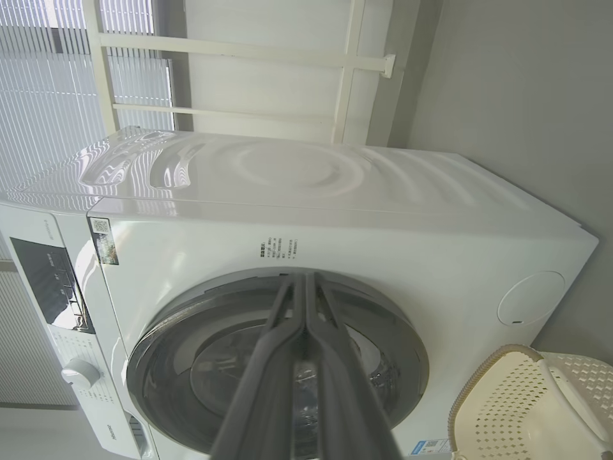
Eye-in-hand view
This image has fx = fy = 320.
Find the depth of the spot at pixel (92, 351). -> 45.9 centimetres.
How much farther away does the spot at pixel (399, 42) sit than the spot at pixel (379, 285)? -> 58.3 centimetres.
What is the distance between the camera and the spot at pixel (440, 24)? -> 91.8 centimetres.
camera to the spot at pixel (612, 282) distance pls -> 43.4 centimetres.
Depth-wise, the spot at pixel (5, 50) or the spot at pixel (126, 136): which comes first? -> The spot at pixel (126, 136).
